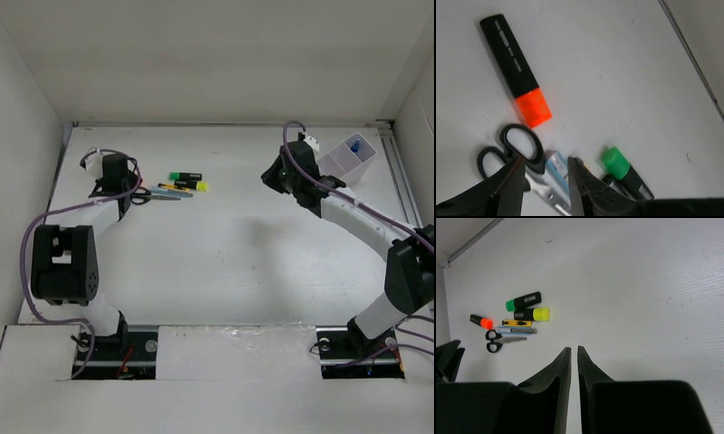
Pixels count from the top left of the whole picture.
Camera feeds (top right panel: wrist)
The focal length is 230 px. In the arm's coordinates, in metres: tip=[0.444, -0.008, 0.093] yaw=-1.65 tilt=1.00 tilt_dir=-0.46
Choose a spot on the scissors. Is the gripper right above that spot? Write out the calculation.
Scissors: pixel (537, 162)
Going straight down, the gripper lands at: (507, 154)
Error right in the picture ≈ 0.030 m
Error up in the picture ≈ -0.009 m
Picture right, in the arm's axes = (cos(yaw), sin(yaw)) = (cos(-1.65), sin(-1.65)) = (-0.079, -0.997)
Picture up, in the arm's axes = (-sin(yaw), cos(yaw)) = (0.997, -0.079)
Move = error right × picture right + error up × picture up = 0.030 × (-0.079, -0.997) + (-0.009) × (0.997, -0.079) = (-0.011, -0.029) m
Goal = tip + move = (0.444, -0.008) + (-0.011, -0.029) = (0.433, -0.037) m
Length of the move = √((-0.011)² + (-0.029)²) = 0.031 m
Lined up (within 0.02 m)? 0.031 ≥ 0.02, so no
